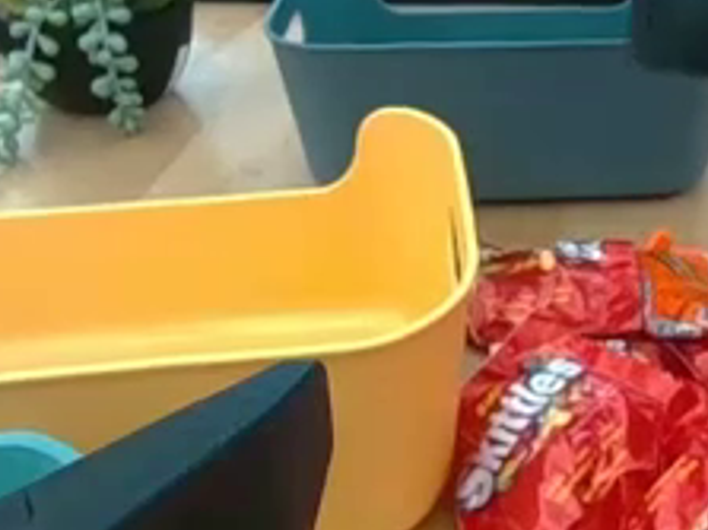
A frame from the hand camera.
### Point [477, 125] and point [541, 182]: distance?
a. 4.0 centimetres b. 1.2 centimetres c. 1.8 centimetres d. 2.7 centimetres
a.

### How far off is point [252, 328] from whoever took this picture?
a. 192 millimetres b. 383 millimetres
b.

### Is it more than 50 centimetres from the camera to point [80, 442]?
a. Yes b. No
b.

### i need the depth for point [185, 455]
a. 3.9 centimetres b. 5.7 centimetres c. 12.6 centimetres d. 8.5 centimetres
d.

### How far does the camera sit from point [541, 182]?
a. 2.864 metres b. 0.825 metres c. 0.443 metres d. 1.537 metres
c.

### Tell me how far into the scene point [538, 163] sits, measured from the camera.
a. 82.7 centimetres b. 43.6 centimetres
b.

